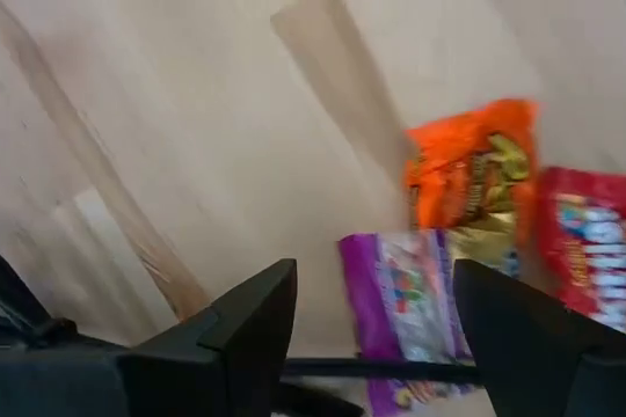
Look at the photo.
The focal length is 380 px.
Do we move right or left to line up with the candy bag at x=472, y=180?
right
What's the remaining forward stroke to the candy bag at x=472, y=180?
3.9cm
Per the end effector's camera, does it need to go up or down to point at the candy bag at x=472, y=180?
up
